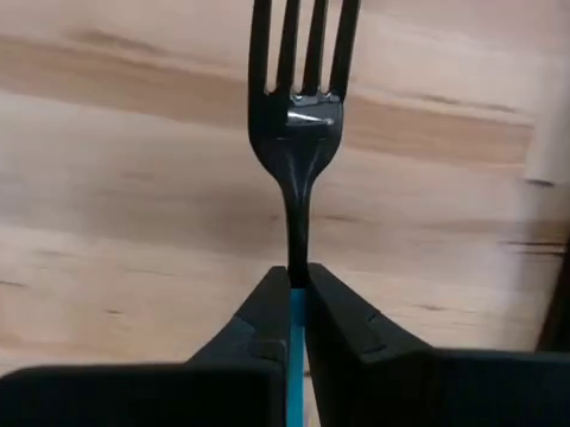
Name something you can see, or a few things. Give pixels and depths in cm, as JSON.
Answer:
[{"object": "tines", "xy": [316, 48], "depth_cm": 9.7}]

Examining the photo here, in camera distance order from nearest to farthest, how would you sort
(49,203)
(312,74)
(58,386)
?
(58,386) → (312,74) → (49,203)

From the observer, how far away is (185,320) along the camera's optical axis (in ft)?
0.48

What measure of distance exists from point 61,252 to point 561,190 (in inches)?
7.71

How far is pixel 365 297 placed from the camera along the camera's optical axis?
0.512 ft

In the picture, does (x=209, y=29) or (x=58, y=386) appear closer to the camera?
(x=58, y=386)

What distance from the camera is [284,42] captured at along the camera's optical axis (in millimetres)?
97

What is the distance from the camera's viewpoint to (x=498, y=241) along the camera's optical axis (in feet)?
0.53

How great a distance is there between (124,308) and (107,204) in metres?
0.04

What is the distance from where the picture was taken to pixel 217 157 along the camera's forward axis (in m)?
0.14

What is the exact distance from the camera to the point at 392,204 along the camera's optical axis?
5.99 inches

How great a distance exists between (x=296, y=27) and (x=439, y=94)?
0.07 meters

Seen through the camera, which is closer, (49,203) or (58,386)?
(58,386)

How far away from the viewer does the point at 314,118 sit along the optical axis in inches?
3.82

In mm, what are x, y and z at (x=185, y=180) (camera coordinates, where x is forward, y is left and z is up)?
(138, 36, 12)

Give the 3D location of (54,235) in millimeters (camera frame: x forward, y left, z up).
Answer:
(133, 84, -8)

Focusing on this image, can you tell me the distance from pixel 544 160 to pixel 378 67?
0.254 ft

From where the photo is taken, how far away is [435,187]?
0.15 metres
